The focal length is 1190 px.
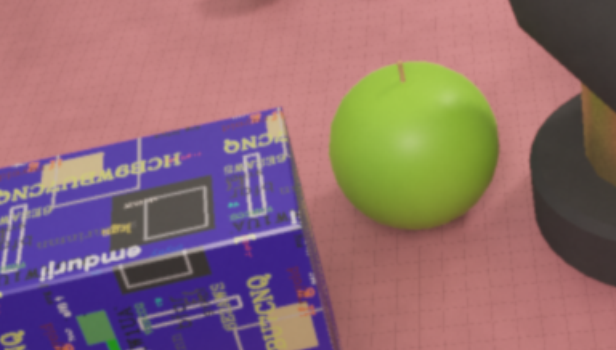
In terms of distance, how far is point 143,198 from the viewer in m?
0.365

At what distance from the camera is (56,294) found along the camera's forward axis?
34.6 centimetres

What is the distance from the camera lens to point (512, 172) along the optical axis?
572 millimetres

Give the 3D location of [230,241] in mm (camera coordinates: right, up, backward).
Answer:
(-22, -19, -342)

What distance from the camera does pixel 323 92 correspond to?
65.6 centimetres

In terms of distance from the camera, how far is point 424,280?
1.729 ft

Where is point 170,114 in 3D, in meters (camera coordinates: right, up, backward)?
(-0.076, 0.034, -0.667)

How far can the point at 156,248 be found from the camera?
34.6cm

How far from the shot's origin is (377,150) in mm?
510

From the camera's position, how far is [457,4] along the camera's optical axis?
2.304 ft

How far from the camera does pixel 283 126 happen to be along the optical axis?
0.381 m
